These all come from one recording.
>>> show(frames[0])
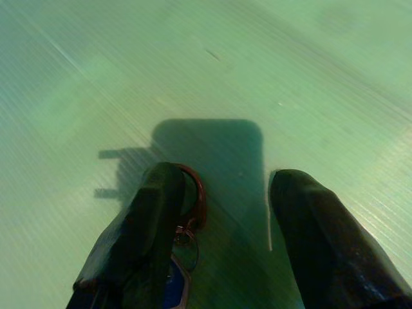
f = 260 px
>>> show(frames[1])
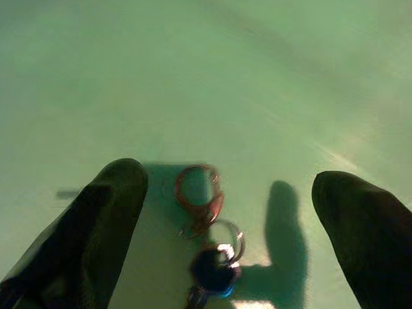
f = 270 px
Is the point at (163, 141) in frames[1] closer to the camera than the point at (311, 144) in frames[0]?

No

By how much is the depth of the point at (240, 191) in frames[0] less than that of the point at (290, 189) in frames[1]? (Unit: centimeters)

2.0 cm

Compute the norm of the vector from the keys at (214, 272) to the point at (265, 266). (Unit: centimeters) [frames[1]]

~2.3 cm

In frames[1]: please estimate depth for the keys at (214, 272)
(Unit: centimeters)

~11.2 cm

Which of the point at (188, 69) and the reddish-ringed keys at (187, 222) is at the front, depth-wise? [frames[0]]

The reddish-ringed keys at (187, 222)

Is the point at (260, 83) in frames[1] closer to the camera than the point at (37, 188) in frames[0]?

No

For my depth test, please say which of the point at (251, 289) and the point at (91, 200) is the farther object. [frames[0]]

The point at (91, 200)

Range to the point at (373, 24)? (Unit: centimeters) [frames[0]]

~11.6 cm

